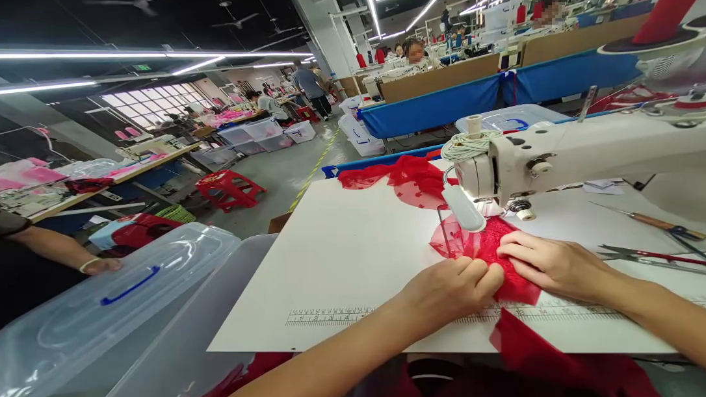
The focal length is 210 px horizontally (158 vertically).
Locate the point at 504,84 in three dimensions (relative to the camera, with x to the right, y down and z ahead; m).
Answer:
(1.086, -1.102, 1.279)

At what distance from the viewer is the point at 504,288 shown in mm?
240

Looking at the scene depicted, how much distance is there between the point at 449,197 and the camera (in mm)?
243

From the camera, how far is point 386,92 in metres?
1.324

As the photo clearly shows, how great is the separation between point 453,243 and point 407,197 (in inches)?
7.80

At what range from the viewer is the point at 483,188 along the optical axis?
8.38 inches

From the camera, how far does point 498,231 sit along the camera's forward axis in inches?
12.06

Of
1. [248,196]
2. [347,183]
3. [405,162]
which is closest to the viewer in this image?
[405,162]

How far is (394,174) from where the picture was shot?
58.5cm

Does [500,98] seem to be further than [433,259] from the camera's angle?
Yes

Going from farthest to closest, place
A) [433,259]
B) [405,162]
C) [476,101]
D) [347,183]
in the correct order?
[476,101] → [347,183] → [405,162] → [433,259]

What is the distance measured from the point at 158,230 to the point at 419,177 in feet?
9.367

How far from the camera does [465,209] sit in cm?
21.5

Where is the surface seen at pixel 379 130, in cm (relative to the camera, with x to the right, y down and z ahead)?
(21.8, -72.8, 162.3)

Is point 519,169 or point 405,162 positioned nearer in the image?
point 519,169

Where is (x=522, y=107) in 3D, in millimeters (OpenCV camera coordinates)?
(906, -649, 935)

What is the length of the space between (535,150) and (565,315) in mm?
257

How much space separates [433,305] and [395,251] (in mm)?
169

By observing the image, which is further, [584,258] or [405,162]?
[405,162]

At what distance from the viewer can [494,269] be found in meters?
0.229

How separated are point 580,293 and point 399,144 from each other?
2115 mm

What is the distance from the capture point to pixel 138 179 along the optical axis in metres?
2.988

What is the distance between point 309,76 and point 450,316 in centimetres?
560.6
